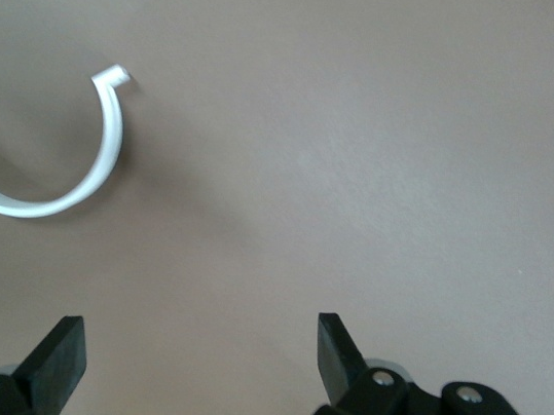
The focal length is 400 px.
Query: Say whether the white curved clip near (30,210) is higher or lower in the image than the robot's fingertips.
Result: Higher
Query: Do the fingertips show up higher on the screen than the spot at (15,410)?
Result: Yes
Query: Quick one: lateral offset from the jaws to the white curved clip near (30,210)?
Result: Left by 16.3 cm
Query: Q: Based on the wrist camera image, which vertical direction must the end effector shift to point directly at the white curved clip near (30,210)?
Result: Up
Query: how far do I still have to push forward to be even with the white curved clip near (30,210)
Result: Approximately 18.4 cm
